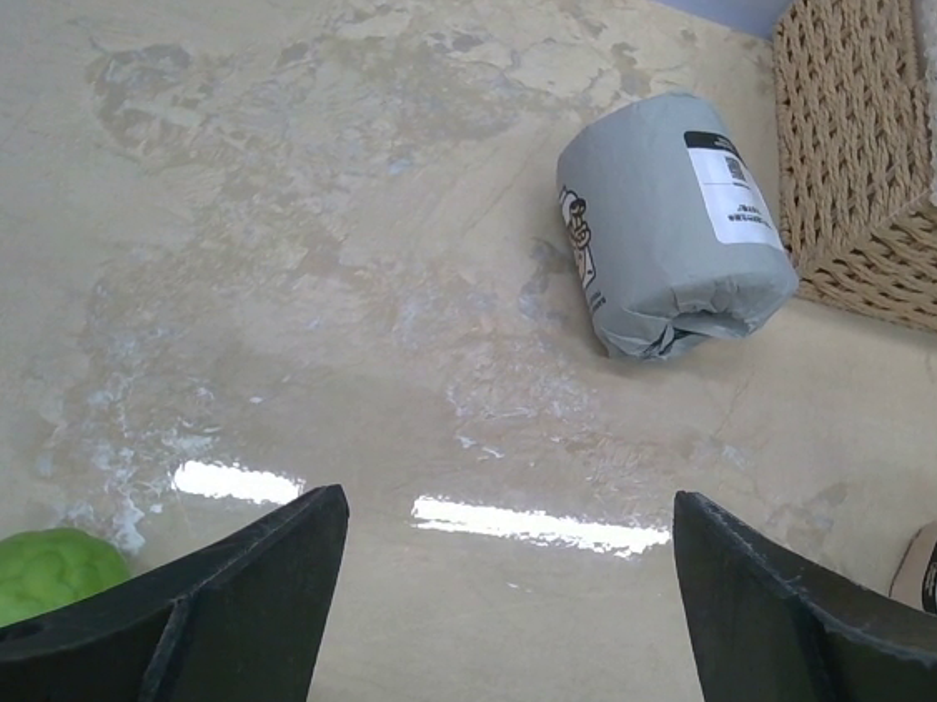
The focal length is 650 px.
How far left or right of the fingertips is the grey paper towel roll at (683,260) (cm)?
Close to 8.0 cm to the right.

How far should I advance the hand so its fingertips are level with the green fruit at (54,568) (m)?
0.037 m forward.

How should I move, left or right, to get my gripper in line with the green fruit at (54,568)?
Hmm, left.

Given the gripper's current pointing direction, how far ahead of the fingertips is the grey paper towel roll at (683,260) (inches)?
About 7.5 in, forward only.

